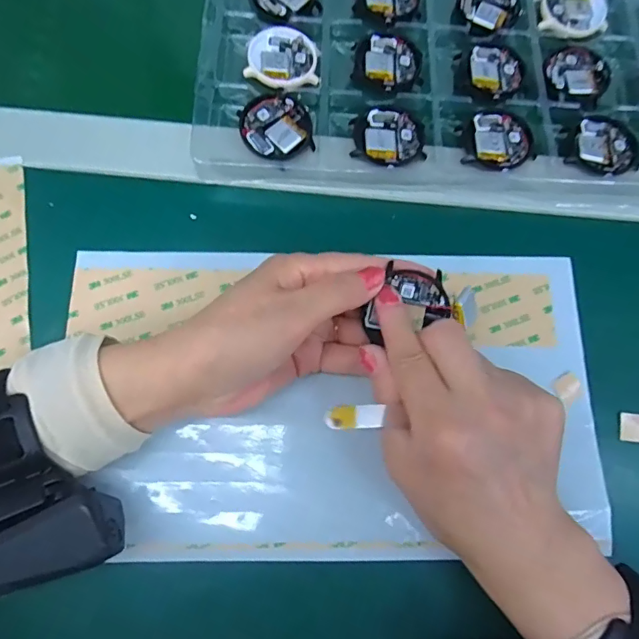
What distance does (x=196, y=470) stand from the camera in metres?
0.27

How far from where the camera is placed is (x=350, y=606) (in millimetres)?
266

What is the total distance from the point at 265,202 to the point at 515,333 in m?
0.18

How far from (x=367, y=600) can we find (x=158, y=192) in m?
0.27

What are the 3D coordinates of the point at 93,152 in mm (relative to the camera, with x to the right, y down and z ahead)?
(-143, -105, 309)

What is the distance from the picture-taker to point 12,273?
288 mm

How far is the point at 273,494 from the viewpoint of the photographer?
0.910ft

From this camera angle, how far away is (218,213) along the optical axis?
33.2 centimetres

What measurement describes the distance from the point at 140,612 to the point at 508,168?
332mm

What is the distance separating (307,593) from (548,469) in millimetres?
149

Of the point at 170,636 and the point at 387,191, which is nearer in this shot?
the point at 170,636

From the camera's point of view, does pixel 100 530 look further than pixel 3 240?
No

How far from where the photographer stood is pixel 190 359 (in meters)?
0.22

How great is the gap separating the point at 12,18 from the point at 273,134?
0.961 feet

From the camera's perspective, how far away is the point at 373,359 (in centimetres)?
23.1

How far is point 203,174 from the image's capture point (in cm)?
30.0

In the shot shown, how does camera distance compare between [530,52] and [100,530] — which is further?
[530,52]

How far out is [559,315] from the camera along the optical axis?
0.29 m

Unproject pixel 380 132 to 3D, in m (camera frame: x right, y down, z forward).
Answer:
(0.039, -0.119, 0.311)

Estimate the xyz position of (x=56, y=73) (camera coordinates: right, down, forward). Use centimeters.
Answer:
(-25.7, -24.0, 47.8)

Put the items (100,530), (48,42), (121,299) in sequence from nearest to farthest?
(100,530)
(121,299)
(48,42)

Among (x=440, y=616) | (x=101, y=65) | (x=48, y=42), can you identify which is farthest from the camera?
(x=101, y=65)

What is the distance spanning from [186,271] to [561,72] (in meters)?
0.28
